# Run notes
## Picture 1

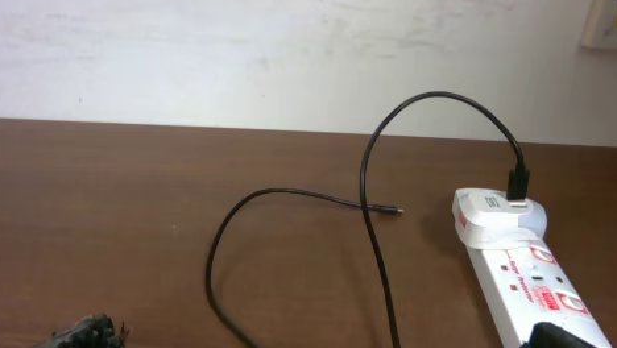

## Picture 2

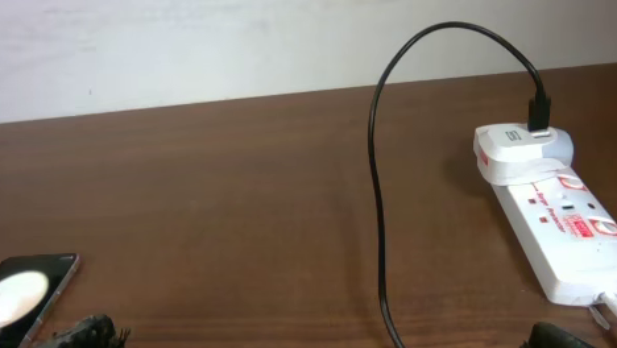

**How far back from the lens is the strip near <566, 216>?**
It's roughly 302 mm from the lens.

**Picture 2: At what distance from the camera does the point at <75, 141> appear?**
I'd estimate 578 mm.

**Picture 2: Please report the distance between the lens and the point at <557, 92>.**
Roughly 523 mm from the viewpoint.

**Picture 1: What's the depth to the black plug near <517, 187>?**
The depth is 360 mm.

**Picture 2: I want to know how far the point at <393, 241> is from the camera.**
Roughly 343 mm from the viewpoint.

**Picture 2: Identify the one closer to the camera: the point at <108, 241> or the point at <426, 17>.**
The point at <108, 241> is nearer.

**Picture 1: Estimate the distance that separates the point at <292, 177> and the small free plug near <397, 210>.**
About 132 mm.

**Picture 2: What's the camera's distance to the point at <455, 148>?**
It's about 446 mm away.

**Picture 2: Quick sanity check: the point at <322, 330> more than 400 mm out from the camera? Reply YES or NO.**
NO

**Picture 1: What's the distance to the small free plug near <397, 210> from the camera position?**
Maybe 445 mm.

